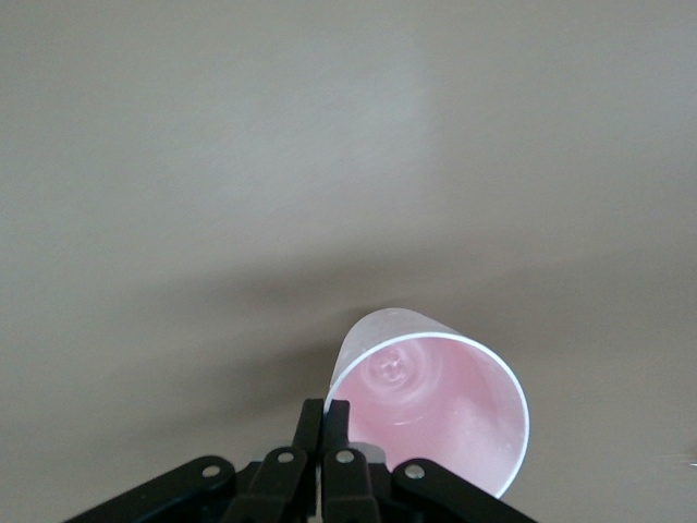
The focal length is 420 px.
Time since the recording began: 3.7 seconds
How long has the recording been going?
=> The recording has been going for 3.7 seconds.
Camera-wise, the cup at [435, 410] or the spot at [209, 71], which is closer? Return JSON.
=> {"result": "cup at [435, 410]"}
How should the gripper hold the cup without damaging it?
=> Grip the rim or wall gently
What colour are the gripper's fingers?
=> Black
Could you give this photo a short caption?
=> Robot gripper beside a tipped cup
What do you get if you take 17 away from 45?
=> 28
